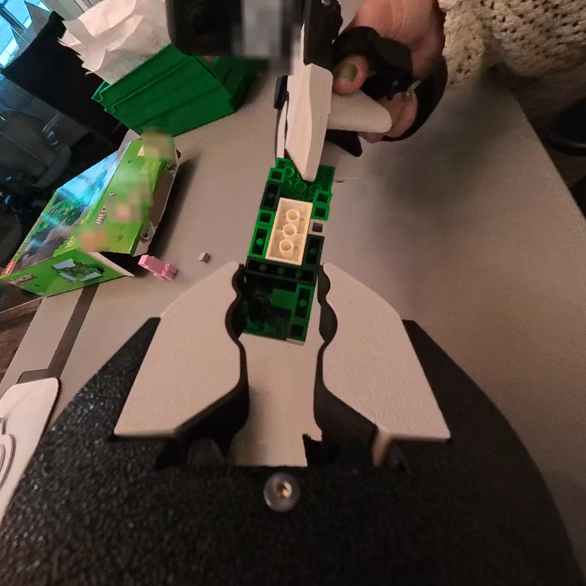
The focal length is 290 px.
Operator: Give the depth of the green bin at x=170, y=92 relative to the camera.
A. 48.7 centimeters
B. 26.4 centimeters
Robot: A
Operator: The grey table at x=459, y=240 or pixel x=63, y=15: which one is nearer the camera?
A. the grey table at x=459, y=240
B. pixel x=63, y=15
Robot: A
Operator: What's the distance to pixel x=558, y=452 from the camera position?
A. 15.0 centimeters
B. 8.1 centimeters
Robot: A
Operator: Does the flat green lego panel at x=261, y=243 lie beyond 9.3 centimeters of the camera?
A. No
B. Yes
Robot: B
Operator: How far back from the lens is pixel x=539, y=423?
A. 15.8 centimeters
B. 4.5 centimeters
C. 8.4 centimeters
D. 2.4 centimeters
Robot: A
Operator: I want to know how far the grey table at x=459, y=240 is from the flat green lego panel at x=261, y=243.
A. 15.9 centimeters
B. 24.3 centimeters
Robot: A
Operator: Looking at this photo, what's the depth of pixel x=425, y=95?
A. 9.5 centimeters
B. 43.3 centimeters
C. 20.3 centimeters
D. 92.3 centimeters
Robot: C
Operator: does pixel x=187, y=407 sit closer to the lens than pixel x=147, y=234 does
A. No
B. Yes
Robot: B
